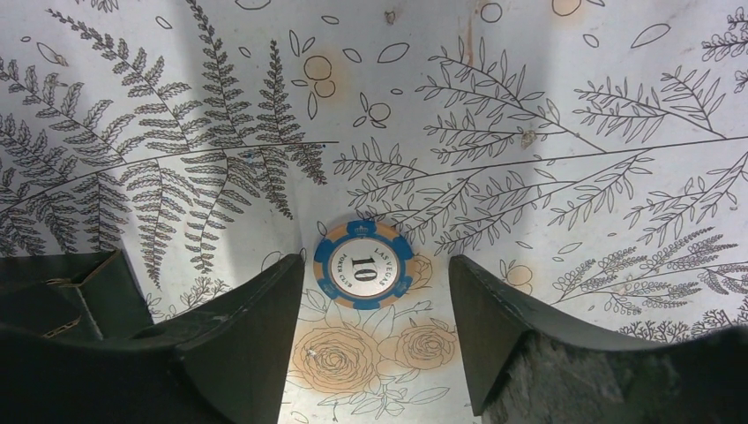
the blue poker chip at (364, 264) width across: 1.6 inches.
